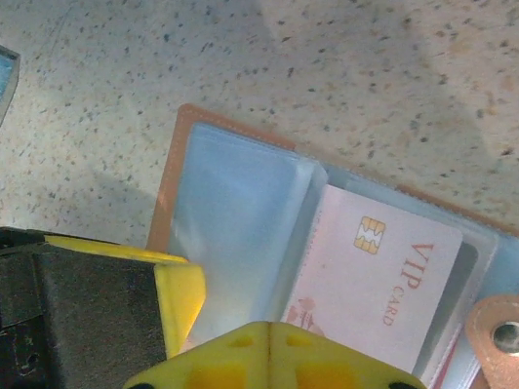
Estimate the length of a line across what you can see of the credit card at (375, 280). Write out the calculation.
True size: about 5.1 cm
Edge pixels: (304, 255), (438, 302)
Apparent size = sqrt((438 - 304)^2 + (302 - 255)^2) = 142 px
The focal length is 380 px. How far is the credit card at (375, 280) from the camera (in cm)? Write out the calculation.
Distance = focal length * true size / apparent size = 380 * 5.1 / 142 = 13.6 cm
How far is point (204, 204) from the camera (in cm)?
17.9
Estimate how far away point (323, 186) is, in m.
0.152
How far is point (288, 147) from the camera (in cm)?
16.0
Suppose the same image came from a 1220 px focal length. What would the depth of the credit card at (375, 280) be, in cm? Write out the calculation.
Distance = focal length * true size / apparent size = 1220 * 5.1 / 142 = 43.8 cm
